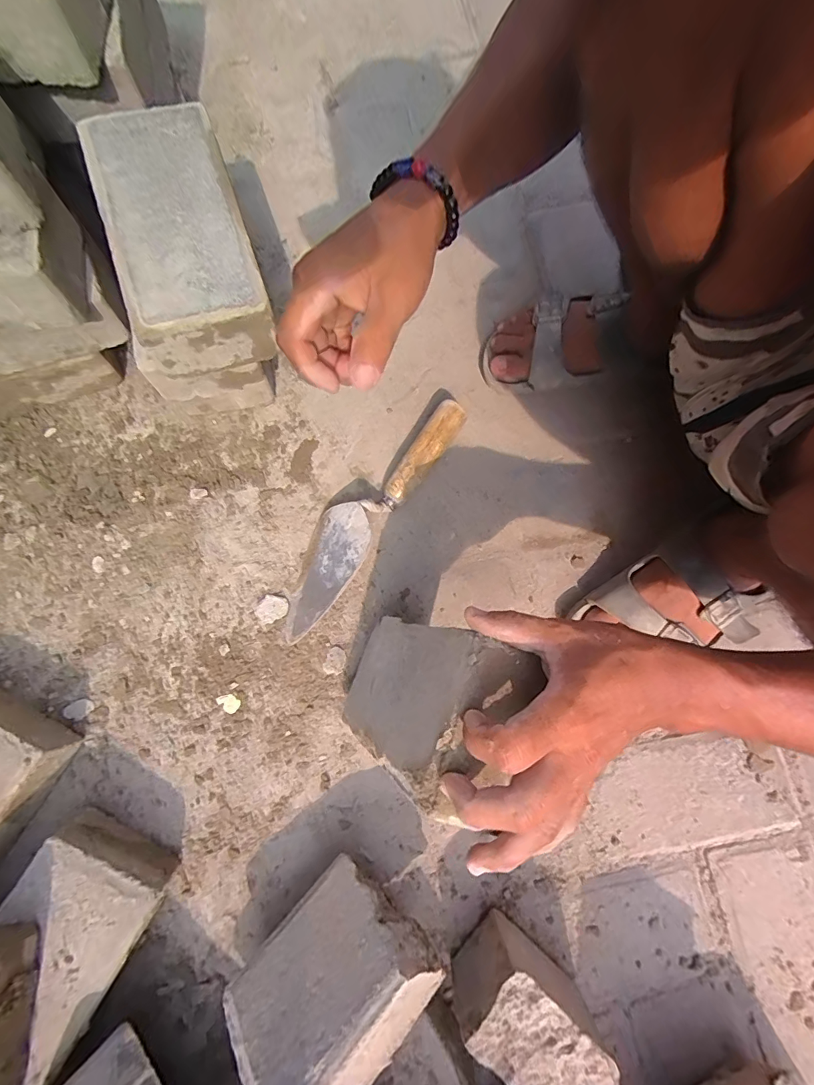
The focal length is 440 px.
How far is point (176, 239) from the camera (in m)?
0.335
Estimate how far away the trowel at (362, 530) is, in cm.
47.5
